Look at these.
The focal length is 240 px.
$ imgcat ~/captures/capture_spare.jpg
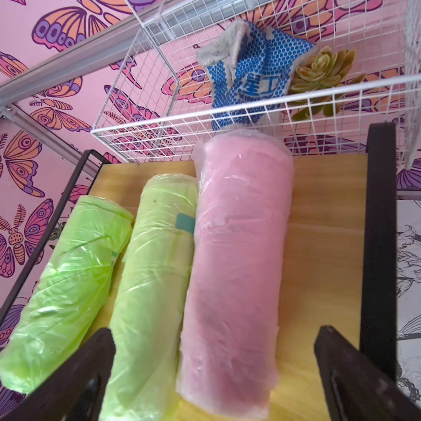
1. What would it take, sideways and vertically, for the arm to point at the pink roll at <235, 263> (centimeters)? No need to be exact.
right 1cm, up 1cm
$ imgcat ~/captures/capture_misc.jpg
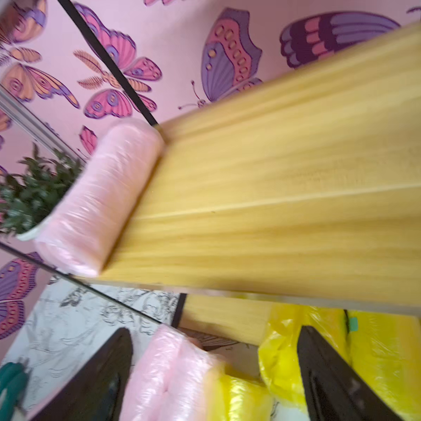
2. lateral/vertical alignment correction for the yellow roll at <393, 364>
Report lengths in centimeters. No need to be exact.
right 13cm, down 8cm
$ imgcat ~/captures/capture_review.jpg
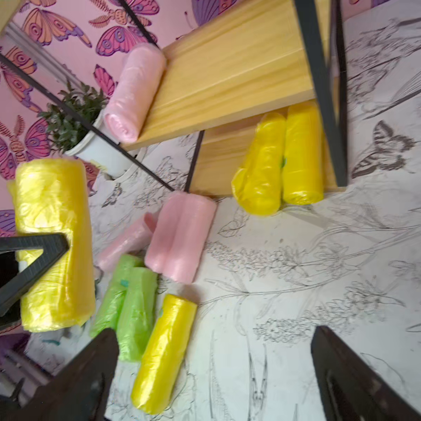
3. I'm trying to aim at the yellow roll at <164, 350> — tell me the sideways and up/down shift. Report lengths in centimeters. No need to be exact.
left 7cm, down 22cm
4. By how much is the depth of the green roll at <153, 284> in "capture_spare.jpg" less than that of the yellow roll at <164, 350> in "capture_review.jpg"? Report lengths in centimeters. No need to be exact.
20cm
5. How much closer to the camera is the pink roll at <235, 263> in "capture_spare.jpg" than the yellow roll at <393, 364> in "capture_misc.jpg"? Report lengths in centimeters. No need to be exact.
5cm
